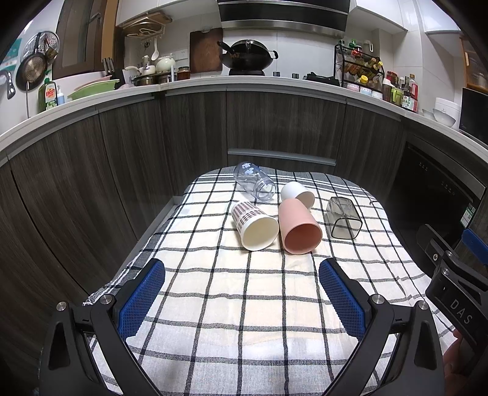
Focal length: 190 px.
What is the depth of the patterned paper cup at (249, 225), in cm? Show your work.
Real size ≈ 6.7 cm
Edge pixels: (237, 230), (272, 217)
Size in the image = sqrt((272 - 237)^2 + (230 - 217)^2) = 37 px
Distance from the camera = focal length * real size / size in the image = 190 * 6.7 / 37 = 34.4 cm
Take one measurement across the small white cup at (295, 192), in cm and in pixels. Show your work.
Real size ≈ 8.3 cm
Edge pixels: (281, 188), (314, 199)
Size in the image = sqrt((314 - 281)^2 + (199 - 188)^2) = 35 px
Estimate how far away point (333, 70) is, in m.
0.997
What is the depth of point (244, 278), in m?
0.297
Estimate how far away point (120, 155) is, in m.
0.667
